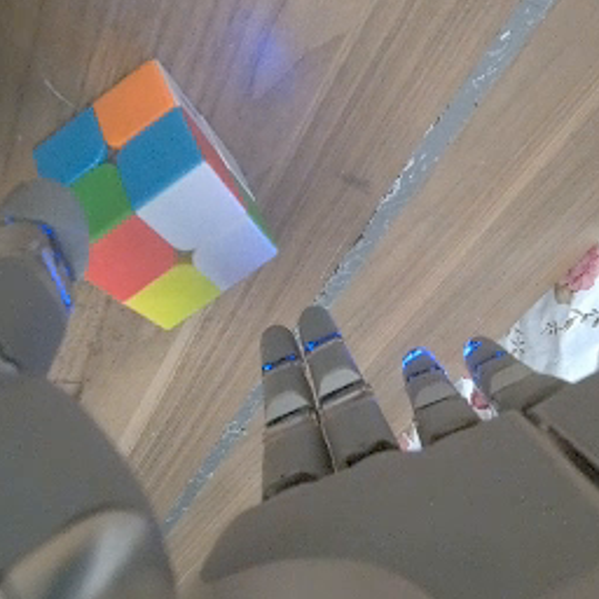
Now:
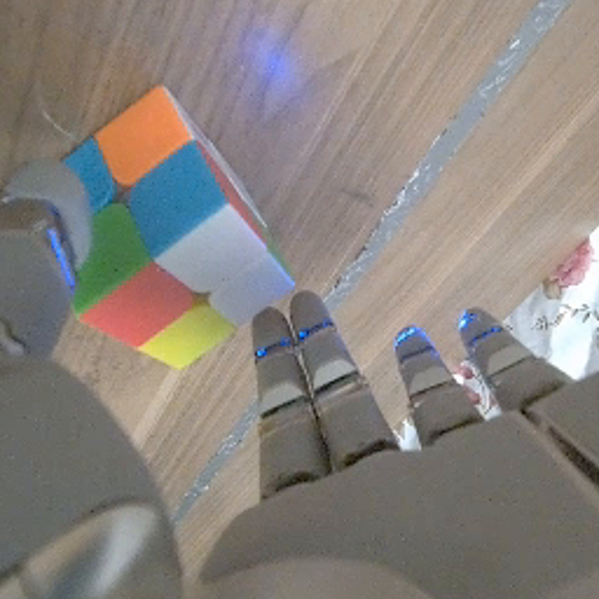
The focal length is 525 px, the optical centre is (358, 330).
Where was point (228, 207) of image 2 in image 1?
[206, 167]
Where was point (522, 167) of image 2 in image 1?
[522, 162]
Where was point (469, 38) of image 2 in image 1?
[457, 27]
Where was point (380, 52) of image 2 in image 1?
[367, 37]
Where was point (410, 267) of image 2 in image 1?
[411, 260]
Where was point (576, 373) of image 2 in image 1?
[581, 377]
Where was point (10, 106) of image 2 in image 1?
[14, 73]
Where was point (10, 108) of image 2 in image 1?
[14, 75]
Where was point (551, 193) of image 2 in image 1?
[554, 191]
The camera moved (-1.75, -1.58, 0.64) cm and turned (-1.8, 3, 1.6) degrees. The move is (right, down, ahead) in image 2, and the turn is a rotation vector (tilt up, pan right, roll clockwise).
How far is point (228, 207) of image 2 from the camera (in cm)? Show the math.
Match in image 1: (206, 167)
Lens distortion: small, but non-square pixels can throw off triangulation
Depth ≈ 13.3 cm
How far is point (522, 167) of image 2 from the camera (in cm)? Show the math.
Match in image 1: (522, 162)
Lens distortion: small, but non-square pixels can throw off triangulation
Depth ≈ 30.2 cm
